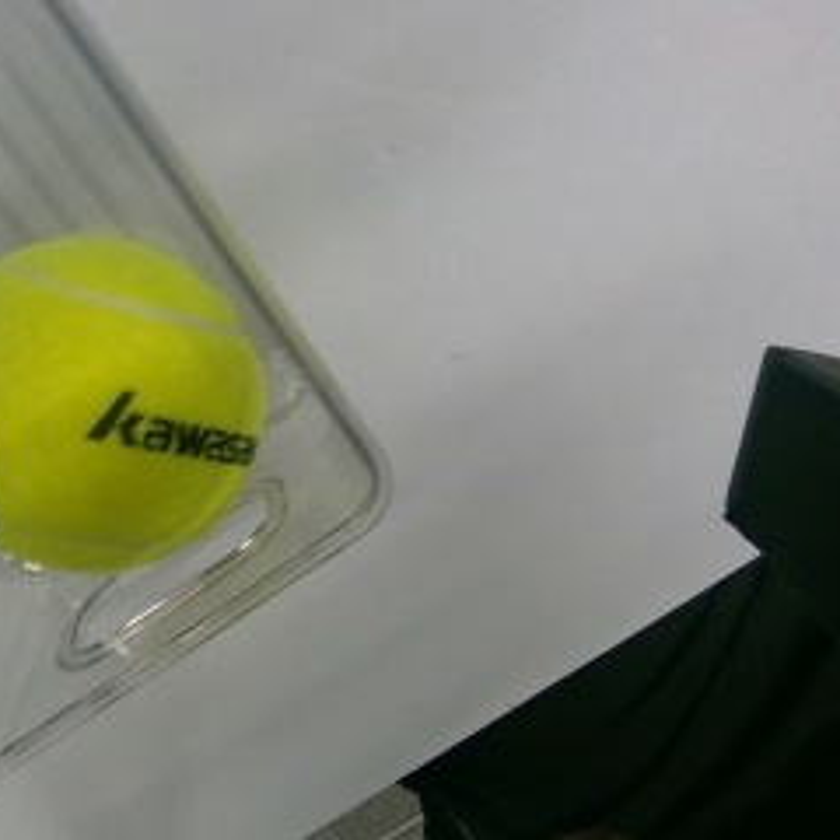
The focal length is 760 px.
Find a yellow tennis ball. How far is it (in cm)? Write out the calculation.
Pixel: (99, 404)
Opposite edges: (64, 239), (158, 558)
Size in pixels = √((158 − 64)² + (558 − 239)²) = 333 px
Real size ≈ 6.3 cm
Distance from the camera = focal length × real size ÷ size in pixels = 760 × 6.3 ÷ 333 = 14.4 cm
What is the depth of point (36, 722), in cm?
21.5
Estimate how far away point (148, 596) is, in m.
0.210
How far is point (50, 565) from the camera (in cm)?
14.6
